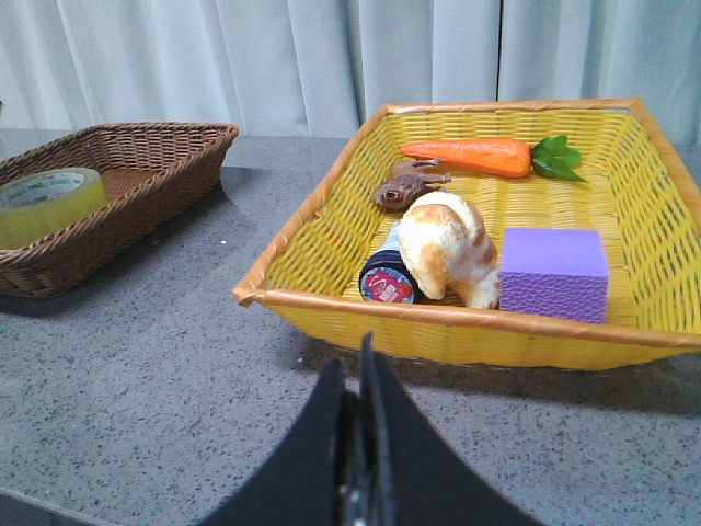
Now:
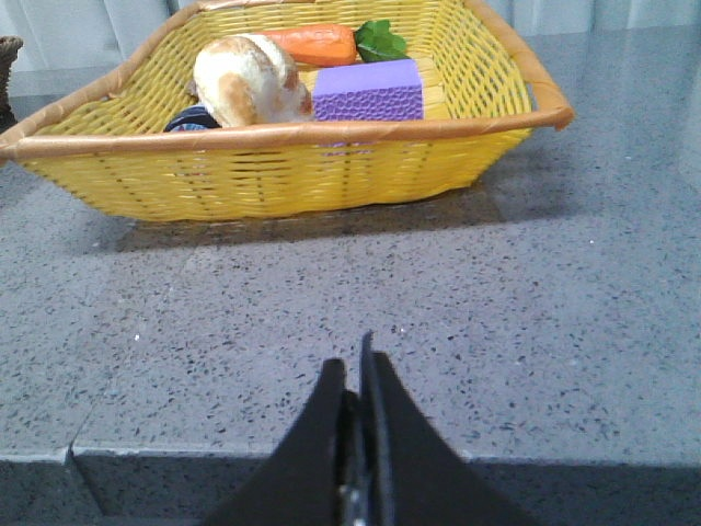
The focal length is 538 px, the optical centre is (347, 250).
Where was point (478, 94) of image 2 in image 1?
[659, 256]
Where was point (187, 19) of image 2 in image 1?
[377, 123]
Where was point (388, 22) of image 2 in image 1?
[565, 137]
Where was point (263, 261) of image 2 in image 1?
[440, 412]
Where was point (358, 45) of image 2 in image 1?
[533, 160]
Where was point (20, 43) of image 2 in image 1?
[236, 133]
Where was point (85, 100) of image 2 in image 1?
[301, 224]
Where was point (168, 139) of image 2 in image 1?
[381, 309]
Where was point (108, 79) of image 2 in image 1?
[315, 197]
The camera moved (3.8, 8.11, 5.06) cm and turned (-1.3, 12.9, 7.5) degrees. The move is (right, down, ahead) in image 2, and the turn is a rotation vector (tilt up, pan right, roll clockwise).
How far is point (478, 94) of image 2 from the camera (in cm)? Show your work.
In image 1: (659, 256)
Lens distortion: small
Without the rotation = (659, 256) rotated by (1.3, -12.9, -7.5) degrees = (512, 214)
Parallax in y = 214 - 94 = 120 px
Pixels from centre = 214 - 250 = -36 px
Depth = (focal length · move down - pixels from centre · move ahead) / parallax = (538 · 8.11 - (-36) · 5.06) / 120 = (4363.18 - (-182.16)) / 120 = 4545.34 / 120 = 37.9 cm
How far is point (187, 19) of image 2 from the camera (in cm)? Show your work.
In image 1: (377, 123)
Lens distortion: small
Without the rotation = (377, 123) rotated by (1.3, -12.9, -7.5) degrees = (237, 113)
Parallax in y = 113 - 19 = 94 px
Pixels from centre = 113 - 250 = -137 px
Depth = (focal length · move down - pixels from centre · move ahead) / parallax = (538 · 8.11 - (-137) · 5.06) / 94 = (4363.18 - (-693.22)) / 94 = 5056.4 / 94 = 53.8 cm
